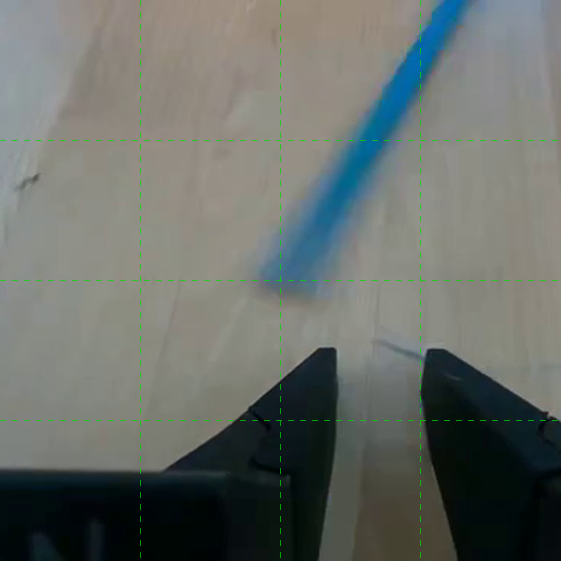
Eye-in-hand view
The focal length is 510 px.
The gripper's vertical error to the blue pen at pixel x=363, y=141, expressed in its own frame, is 46 mm up.
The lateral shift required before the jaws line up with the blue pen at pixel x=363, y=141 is 3 mm left.
